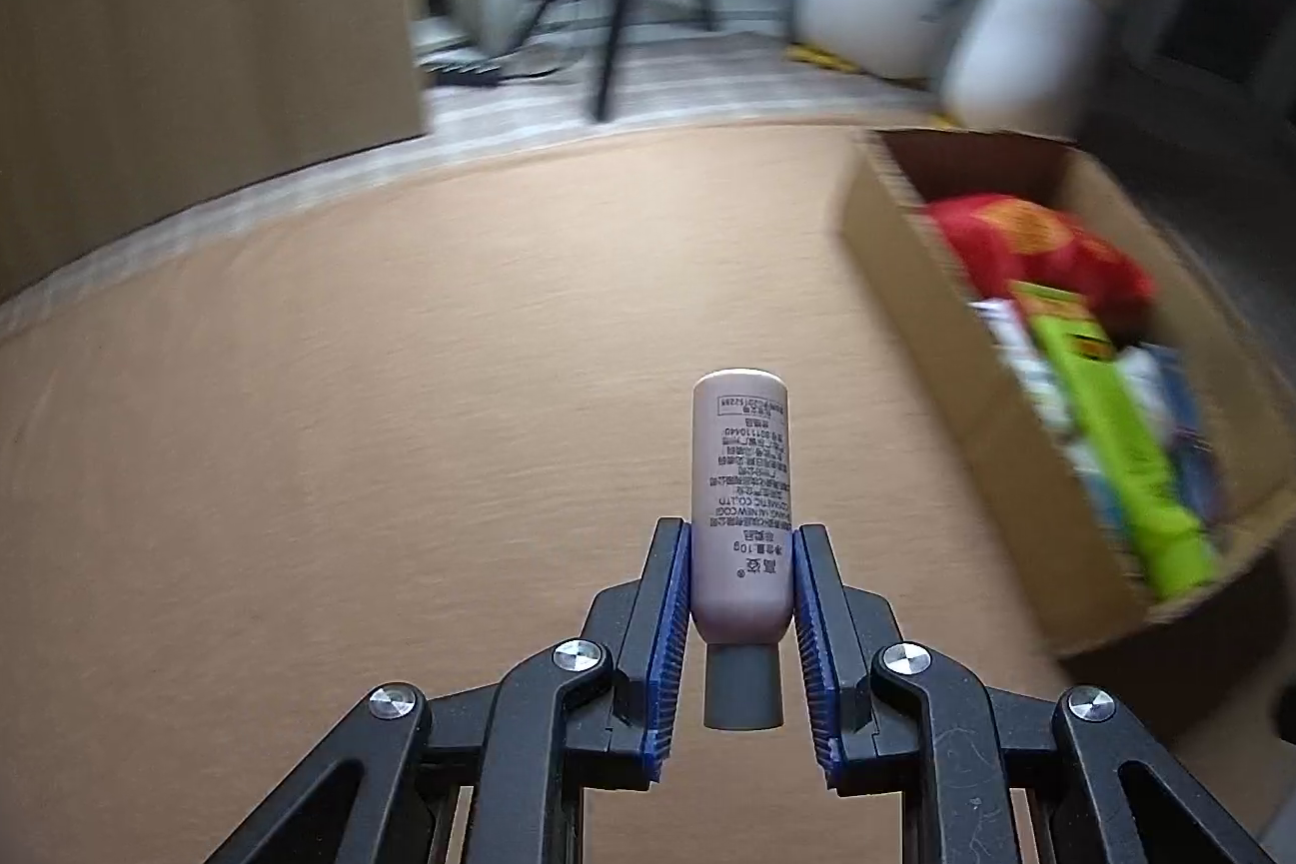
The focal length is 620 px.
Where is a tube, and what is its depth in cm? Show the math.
Position in the image: (739, 410)
Endpoints: (691, 549), (790, 549)
Size in pixels = 790 − 691 = 99 px
Actual size ≈ 1.8 cm
Depth = focal length × actual size ÷ size in pixels = 620 × 1.8 ÷ 99 = 11.3 cm
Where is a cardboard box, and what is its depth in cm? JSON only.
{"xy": [1089, 594], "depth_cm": 19.2}
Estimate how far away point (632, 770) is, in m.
0.07
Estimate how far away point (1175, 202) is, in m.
0.48
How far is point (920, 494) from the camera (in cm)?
25.2
